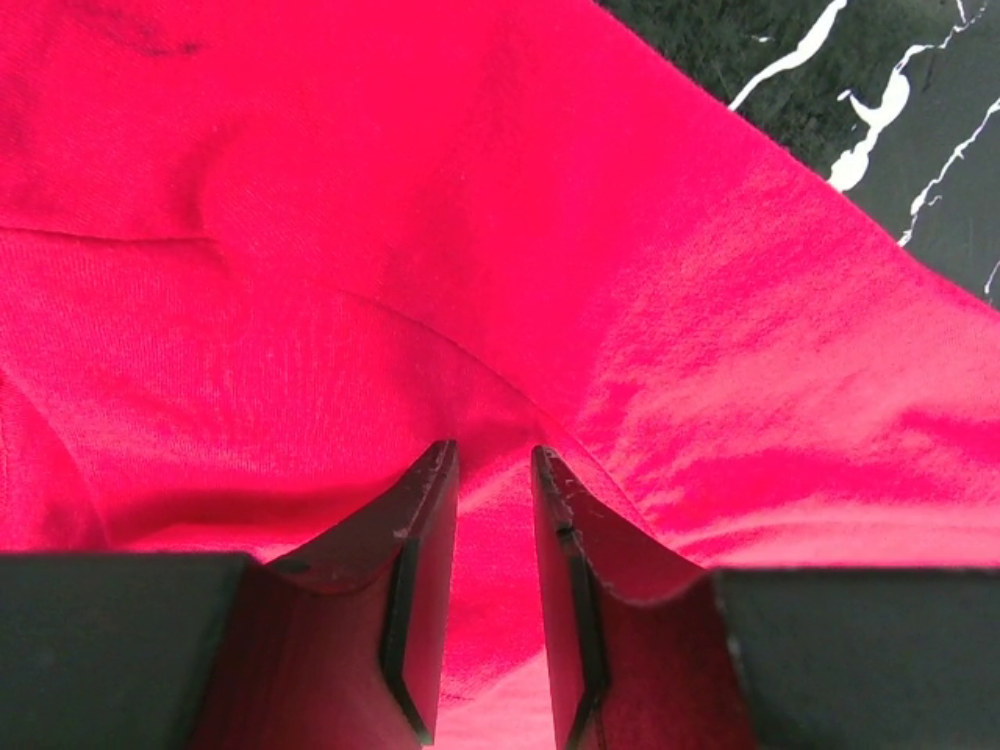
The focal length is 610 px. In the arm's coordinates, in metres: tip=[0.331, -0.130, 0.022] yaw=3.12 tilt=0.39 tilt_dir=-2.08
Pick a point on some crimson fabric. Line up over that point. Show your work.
Crimson fabric: pixel (317, 238)
Spot straight below the gripper: (493, 454)
Gap right in the picture ≈ -0.035 m
Gap up in the picture ≈ 0.054 m
Picture right, in the arm's axes = (cos(yaw), sin(yaw)) = (cos(3.12), sin(3.12)) = (-1.000, 0.022)
Picture up, in the arm's axes = (-sin(yaw), cos(yaw)) = (-0.022, -1.000)
Move = gap right × picture right + gap up × picture up = -0.035 × (-1.000, 0.022) + 0.054 × (-0.022, -1.000) = (0.034, -0.055) m
Target = tip + move = (0.331, -0.130) + (0.034, -0.055) = (0.365, -0.185) m
Distance to move = √(0.034² + (-0.055)²) = 0.065 m
Lined up before moving (within 0.02 m)? 0.065 ≥ 0.02, so no
